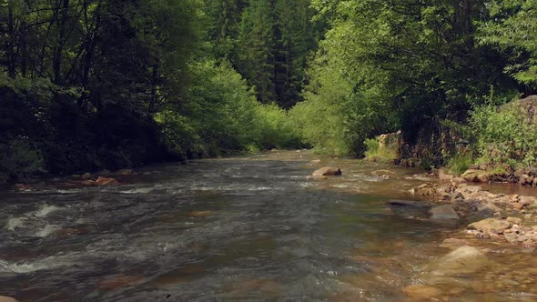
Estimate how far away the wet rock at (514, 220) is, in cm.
914.1
